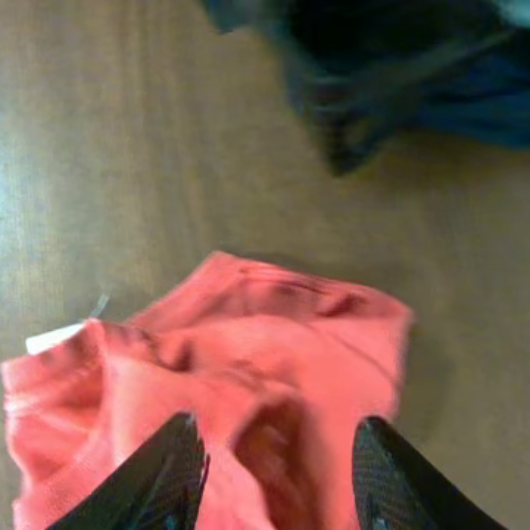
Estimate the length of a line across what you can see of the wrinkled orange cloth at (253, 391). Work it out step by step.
Actual span ≈ 17.1 cm
Endpoints: (6, 390), (398, 392)
Span in the image = √((398 - 6)² + (392 - 390)²) = 392 px
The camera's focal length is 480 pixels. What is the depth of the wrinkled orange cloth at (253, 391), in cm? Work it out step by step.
Depth = focal length × actual span / span in the image = 480 × 17.1 / 392 = 20.9 cm
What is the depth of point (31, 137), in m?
0.272
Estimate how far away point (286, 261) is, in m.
0.267
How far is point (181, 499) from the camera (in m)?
0.080
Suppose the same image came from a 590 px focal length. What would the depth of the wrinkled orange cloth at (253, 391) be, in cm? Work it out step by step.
Depth = focal length × actual span / span in the image = 590 × 17.1 / 392 = 25.7 cm
